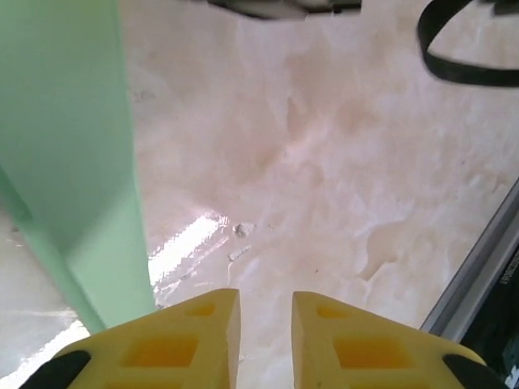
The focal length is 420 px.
### How far forward along the tool axis does the green paper at <28, 78> sit relative to the gripper's fingertips? [centimeters]
5.2 cm

### does the tool need to go right to center on the green paper at <28, 78>
no

### Do the fingers need to come up or go down in the wrist cam's view to aim at the green paper at <28, 78>?
up

